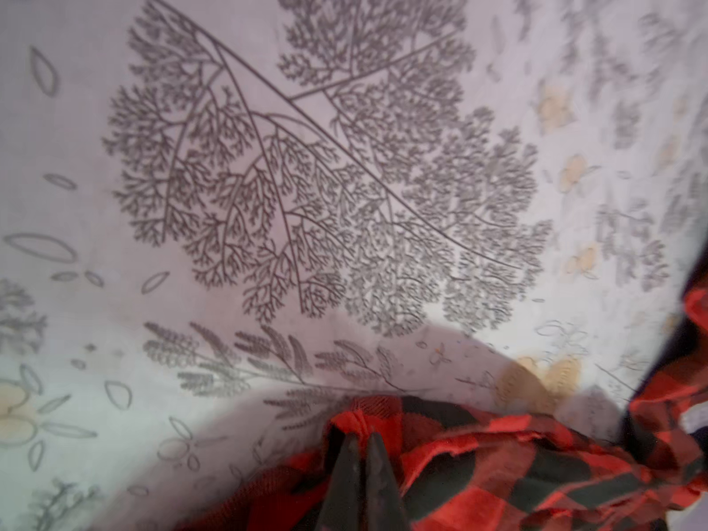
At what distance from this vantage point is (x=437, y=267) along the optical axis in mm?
107

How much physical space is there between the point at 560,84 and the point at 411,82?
0.198 feet

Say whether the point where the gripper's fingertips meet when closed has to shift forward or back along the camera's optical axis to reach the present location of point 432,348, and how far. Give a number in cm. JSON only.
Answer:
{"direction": "forward", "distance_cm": 2.7}

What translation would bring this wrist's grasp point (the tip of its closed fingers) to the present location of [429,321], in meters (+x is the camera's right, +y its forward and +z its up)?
(0.026, 0.021, 0.033)

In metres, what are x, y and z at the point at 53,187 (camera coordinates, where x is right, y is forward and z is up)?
(-0.061, 0.063, 0.015)

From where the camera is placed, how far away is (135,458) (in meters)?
0.086

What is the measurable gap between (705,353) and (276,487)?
302 millimetres

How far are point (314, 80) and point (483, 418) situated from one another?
146 mm

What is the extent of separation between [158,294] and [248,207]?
0.030 meters

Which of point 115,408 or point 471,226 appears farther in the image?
point 471,226

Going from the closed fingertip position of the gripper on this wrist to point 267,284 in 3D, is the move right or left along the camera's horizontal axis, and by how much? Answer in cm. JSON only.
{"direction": "left", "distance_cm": 2.7}

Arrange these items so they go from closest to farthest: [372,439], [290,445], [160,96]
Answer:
[160,96]
[372,439]
[290,445]

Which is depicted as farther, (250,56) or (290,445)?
(290,445)

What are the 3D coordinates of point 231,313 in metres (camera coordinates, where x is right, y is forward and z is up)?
(-0.034, 0.084, -0.013)

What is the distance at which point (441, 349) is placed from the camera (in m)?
0.121

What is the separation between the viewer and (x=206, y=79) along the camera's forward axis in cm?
6.7

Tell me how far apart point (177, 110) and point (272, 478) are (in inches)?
4.37

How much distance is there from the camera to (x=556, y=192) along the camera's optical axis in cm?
11.8

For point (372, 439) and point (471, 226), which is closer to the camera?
point (372, 439)

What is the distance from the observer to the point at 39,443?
0.250 ft

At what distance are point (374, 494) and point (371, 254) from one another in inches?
2.35

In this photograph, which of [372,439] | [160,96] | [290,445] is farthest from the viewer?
[290,445]

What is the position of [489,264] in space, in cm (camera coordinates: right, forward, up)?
(5.4, 11.6, 0.0)

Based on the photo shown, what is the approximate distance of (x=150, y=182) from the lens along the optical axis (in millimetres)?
69

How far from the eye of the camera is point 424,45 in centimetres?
8.2

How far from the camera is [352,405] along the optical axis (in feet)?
0.362

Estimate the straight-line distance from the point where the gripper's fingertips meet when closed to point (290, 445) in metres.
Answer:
0.030
